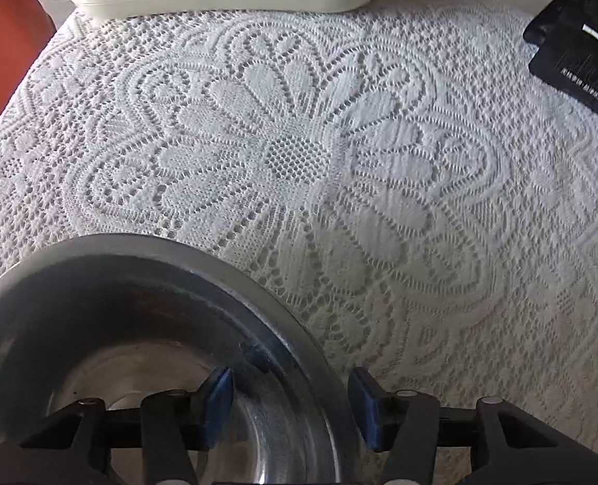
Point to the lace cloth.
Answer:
(335, 166)

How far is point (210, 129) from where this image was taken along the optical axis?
0.702 ft

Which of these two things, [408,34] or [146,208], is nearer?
[146,208]

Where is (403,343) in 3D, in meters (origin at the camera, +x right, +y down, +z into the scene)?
(0.052, 0.049, 0.184)

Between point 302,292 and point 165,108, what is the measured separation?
13.9cm

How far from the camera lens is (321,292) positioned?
0.621 ft

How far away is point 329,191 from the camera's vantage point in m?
0.207

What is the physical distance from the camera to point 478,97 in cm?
24.0

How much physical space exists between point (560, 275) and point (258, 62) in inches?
9.17

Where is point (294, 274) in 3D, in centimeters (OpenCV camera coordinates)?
(-0.2, 1.6, 19.1)

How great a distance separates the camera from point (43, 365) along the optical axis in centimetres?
12.5

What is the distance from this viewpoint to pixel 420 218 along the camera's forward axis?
206mm

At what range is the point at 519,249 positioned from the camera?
0.206m

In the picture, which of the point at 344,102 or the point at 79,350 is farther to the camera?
the point at 344,102

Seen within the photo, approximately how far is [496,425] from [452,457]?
0.370 ft

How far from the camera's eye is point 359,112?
8.84 inches

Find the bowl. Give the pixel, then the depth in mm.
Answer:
(138, 349), 146 mm

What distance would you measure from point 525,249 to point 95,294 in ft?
0.735

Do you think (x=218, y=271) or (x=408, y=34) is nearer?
(x=218, y=271)
